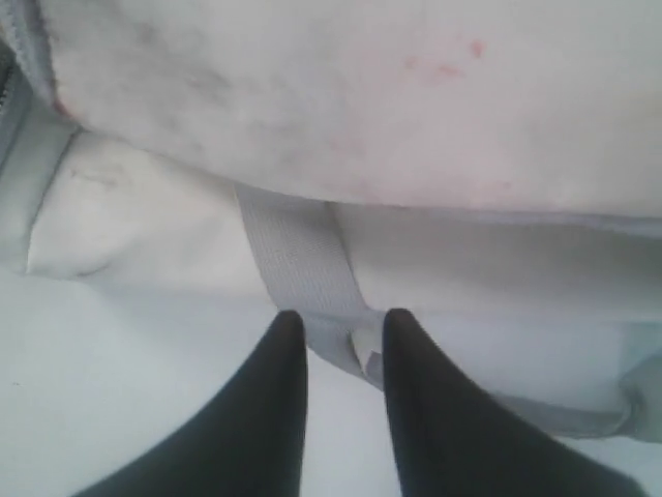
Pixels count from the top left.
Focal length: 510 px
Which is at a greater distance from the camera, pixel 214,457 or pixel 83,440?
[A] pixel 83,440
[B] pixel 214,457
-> A
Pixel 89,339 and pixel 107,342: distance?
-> 1.0 centimeters
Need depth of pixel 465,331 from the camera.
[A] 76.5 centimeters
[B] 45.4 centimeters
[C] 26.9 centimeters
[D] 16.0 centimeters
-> C
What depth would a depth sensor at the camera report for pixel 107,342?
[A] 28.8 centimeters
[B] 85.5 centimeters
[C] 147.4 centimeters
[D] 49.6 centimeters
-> A
